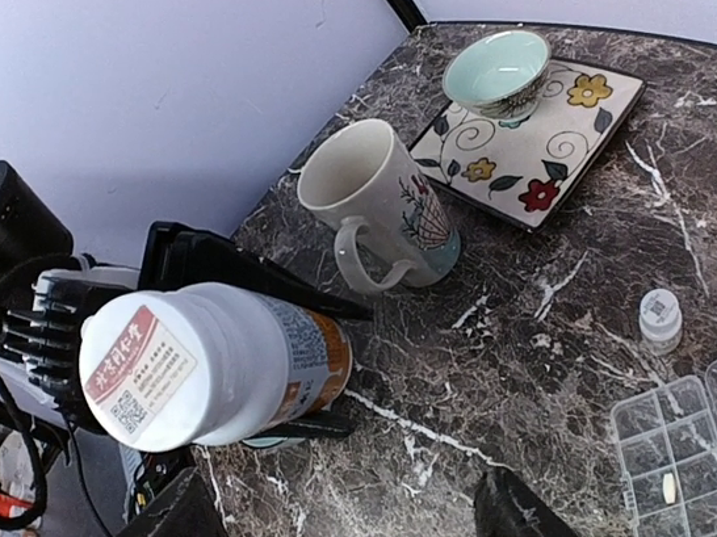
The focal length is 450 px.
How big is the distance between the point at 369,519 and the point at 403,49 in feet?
2.201

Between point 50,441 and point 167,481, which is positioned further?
point 50,441

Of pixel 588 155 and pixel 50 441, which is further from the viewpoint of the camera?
pixel 50 441

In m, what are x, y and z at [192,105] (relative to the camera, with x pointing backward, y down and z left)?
(-0.612, -0.244, 0.247)

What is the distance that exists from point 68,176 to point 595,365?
671 millimetres

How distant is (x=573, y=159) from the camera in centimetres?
36.8

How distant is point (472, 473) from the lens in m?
0.296

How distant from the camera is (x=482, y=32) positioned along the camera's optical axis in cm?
58.3

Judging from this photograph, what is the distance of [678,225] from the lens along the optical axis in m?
0.292

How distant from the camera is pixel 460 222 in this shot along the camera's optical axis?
1.401 ft

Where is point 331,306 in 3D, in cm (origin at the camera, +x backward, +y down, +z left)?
(-18.3, 1.6, 1.1)

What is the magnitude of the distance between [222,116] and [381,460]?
543 mm

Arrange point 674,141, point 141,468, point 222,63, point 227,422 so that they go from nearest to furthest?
point 227,422 → point 674,141 → point 141,468 → point 222,63

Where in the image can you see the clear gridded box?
[687, 481]

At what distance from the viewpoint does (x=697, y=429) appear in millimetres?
218

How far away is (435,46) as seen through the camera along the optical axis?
2.077ft

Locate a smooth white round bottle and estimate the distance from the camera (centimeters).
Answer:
(217,363), 9.7 centimeters

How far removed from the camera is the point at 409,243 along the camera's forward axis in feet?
1.173

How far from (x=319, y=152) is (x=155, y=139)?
1.184 feet
